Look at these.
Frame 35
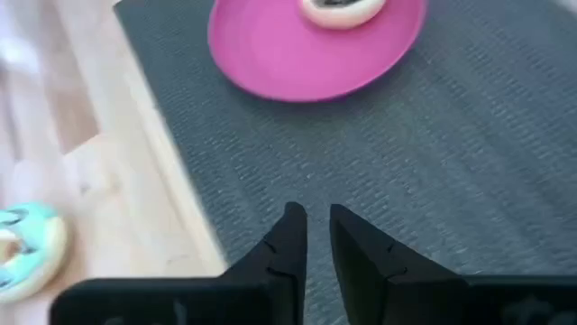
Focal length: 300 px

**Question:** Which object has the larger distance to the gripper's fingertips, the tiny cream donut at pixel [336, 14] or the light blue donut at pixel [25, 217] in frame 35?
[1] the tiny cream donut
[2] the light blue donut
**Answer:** 2

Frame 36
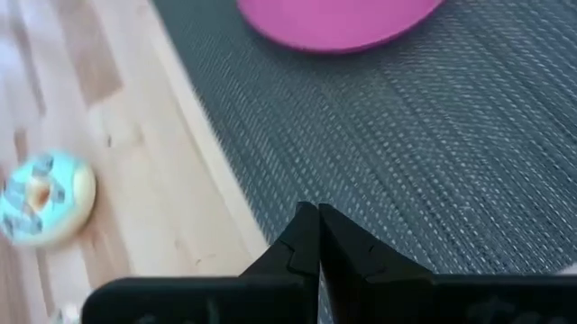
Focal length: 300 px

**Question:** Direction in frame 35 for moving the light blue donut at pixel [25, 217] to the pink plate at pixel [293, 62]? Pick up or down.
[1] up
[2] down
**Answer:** 1

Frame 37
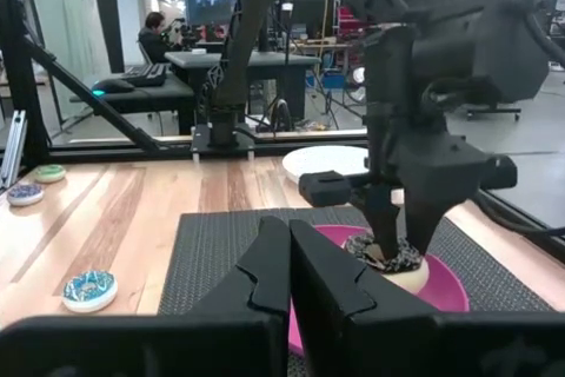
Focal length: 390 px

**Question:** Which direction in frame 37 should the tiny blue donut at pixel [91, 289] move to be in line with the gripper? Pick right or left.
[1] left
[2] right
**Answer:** 2

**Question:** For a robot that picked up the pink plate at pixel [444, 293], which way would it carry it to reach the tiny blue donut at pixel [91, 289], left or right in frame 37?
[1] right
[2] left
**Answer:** 2

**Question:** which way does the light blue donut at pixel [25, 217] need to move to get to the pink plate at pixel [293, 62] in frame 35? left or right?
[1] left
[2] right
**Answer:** 2

